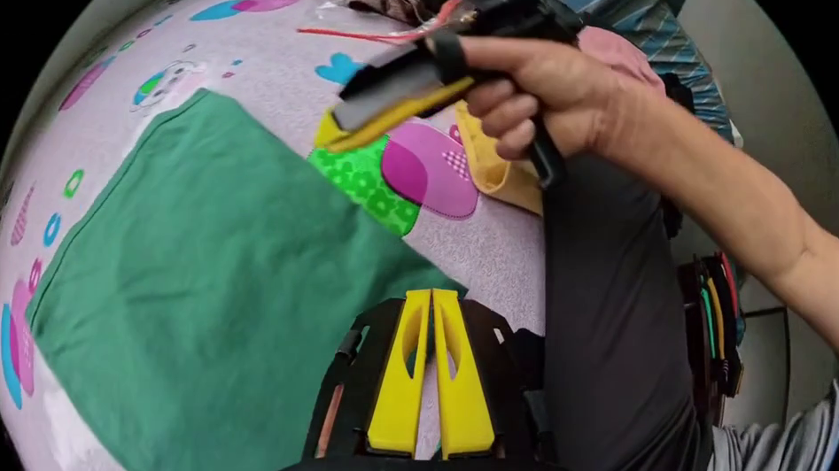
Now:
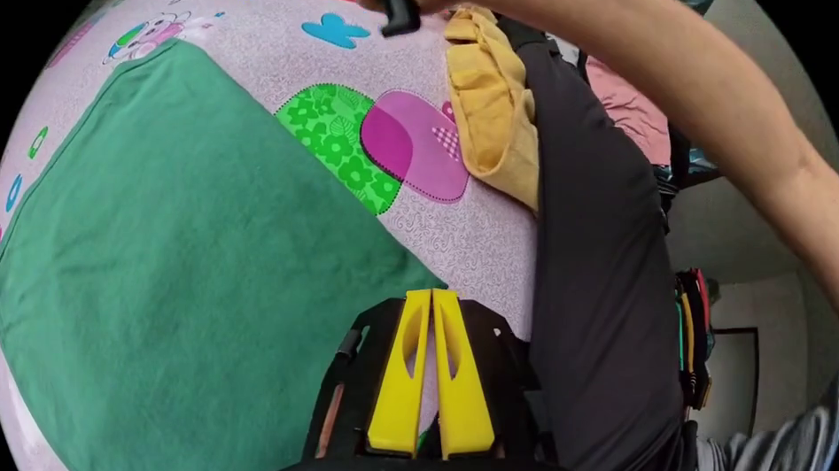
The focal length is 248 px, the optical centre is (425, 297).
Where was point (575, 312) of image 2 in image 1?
[582, 307]
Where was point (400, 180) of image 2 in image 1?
[419, 204]
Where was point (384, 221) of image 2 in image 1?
[409, 241]
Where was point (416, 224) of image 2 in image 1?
[436, 241]
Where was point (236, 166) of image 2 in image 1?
[283, 208]
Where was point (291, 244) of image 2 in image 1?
[336, 269]
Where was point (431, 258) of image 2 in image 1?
[450, 269]
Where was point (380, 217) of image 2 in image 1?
[405, 238]
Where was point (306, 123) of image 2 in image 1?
[334, 163]
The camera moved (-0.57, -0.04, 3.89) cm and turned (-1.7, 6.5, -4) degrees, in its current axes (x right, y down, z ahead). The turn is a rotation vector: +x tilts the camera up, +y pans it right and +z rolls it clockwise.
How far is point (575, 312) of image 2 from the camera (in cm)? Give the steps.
Same point in image 1: (582, 307)
Lens distortion: too large to triangulate
Depth by eye ≈ 21.7 cm
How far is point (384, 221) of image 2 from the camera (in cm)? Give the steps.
Same point in image 1: (409, 241)
Lens distortion: small
Corrected for the turn = (409, 241) rotated by (1.7, -6.5, 4) degrees = (385, 230)
Parallax in y = 230 − 221 = 9 px, too small to triangulate
Depth by eye ≈ 20.1 cm
